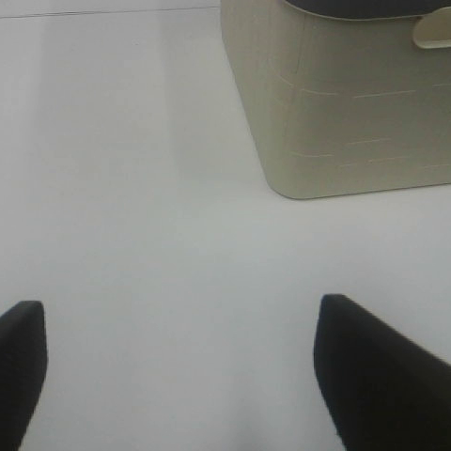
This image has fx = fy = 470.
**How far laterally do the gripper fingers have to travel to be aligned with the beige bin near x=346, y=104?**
12.8 cm to the right

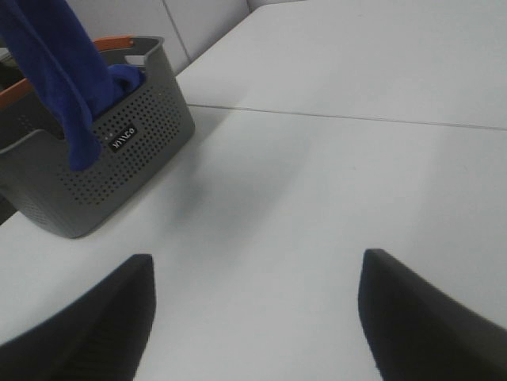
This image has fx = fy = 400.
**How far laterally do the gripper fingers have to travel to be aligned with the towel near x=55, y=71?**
19.6 cm to the left

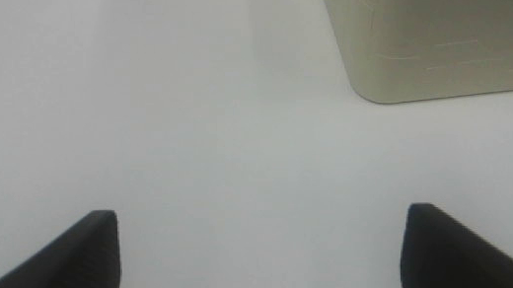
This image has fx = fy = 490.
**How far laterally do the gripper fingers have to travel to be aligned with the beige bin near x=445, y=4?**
13.6 cm to the right

